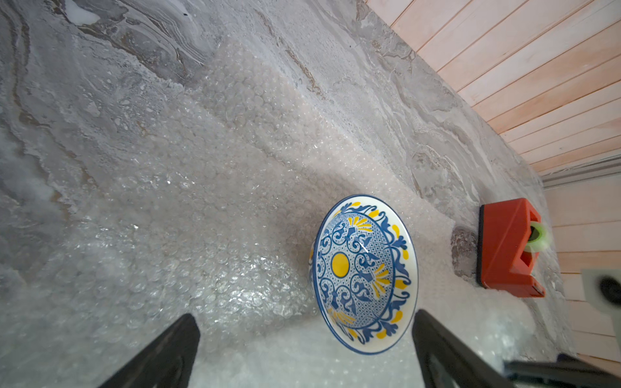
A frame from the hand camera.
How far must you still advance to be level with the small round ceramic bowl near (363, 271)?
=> Approximately 0.098 metres.
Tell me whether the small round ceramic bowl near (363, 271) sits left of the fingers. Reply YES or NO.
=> NO.
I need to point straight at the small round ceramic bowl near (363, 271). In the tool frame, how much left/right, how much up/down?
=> 0.057 metres to the right, 0.068 metres down.
